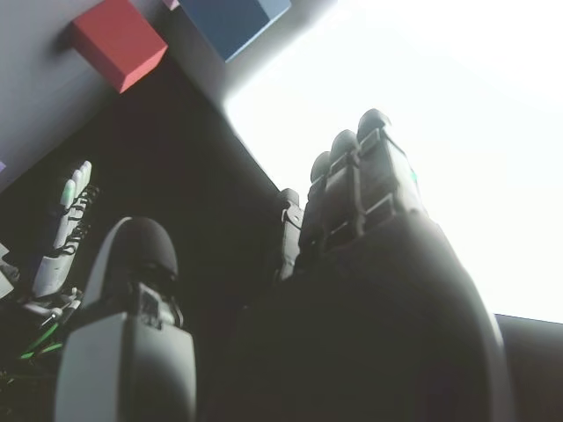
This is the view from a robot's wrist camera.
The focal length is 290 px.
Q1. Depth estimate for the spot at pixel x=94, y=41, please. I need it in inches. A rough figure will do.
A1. 11 in

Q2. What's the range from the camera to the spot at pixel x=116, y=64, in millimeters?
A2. 285 mm

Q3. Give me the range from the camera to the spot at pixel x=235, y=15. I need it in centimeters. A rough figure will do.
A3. 19 cm

